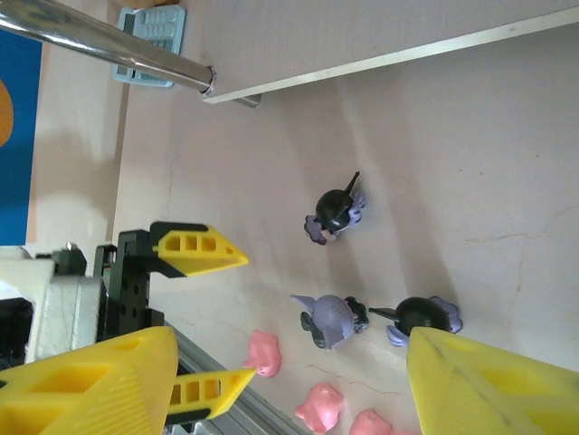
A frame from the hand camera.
Q: How far laterally do the gripper fingers have to travel to be aligned with the figurine located at column 338, row 207?
A: Right: 3.8 centimetres.
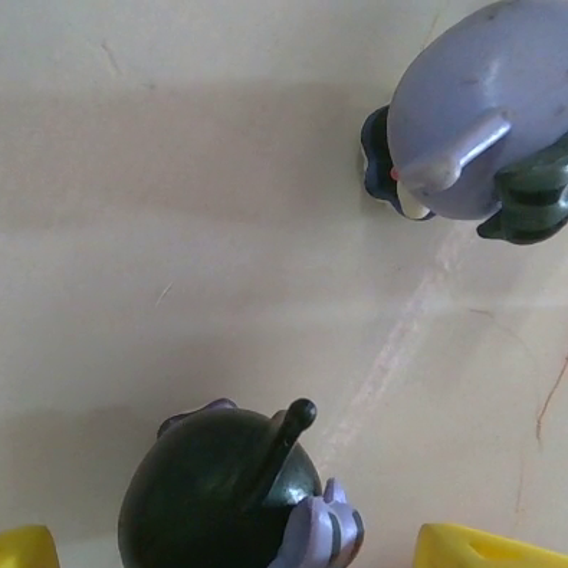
Q: How far laterally do the gripper fingers have to travel to be aligned with the dark purple figurine located at column 230, row 525?
A: Left: 0.1 centimetres.
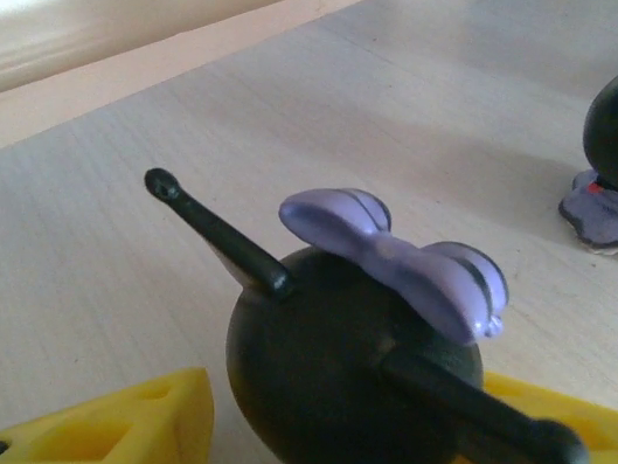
Q: How far laterally do the gripper fingers have to travel to be aligned with the dark figurine located at column 355, row 369?
A: Right: 0.3 centimetres.
